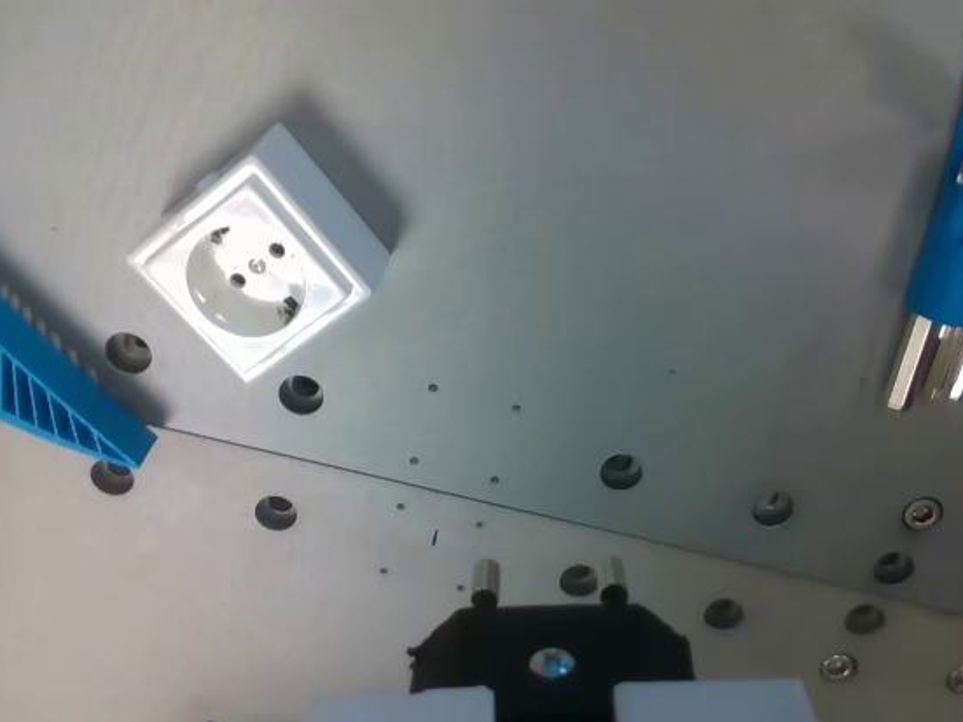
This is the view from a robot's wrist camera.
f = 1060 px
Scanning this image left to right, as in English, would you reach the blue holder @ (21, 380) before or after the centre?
before
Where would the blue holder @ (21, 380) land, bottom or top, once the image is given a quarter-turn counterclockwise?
bottom
